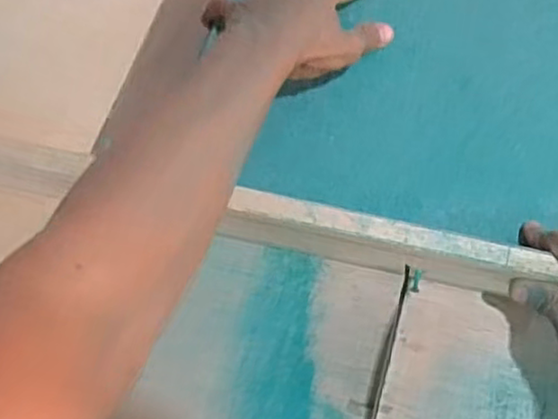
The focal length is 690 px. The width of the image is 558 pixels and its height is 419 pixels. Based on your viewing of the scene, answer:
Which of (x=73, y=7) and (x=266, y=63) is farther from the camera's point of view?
(x=73, y=7)

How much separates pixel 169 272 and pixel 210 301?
206 millimetres

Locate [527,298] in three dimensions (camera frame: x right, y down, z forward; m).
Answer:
(0.168, 0.061, 0.446)

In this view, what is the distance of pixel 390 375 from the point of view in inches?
19.06

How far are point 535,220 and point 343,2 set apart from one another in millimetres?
238

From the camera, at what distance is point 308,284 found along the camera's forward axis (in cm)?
51.6

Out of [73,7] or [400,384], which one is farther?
[73,7]

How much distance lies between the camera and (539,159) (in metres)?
0.508

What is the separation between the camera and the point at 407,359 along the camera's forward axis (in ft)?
1.598

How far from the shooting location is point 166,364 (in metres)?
0.508

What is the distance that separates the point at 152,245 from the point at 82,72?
0.330 m

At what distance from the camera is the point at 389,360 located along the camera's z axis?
1.597ft

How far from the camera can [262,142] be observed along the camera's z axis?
1.735 ft

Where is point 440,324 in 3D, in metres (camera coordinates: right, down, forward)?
(0.119, 0.084, 0.494)

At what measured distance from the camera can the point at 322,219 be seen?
1.528 feet

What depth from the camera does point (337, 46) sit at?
0.503m

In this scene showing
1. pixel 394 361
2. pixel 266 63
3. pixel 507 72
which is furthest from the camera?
pixel 507 72

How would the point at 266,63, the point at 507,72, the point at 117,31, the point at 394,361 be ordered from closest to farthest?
the point at 266,63
the point at 394,361
the point at 507,72
the point at 117,31

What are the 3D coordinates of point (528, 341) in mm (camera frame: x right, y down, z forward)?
(180, 96, 477)

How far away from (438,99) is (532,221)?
127 mm

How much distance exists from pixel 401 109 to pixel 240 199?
0.156 metres

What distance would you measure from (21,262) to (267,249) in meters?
0.277

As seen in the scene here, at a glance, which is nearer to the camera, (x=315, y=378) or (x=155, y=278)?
(x=155, y=278)
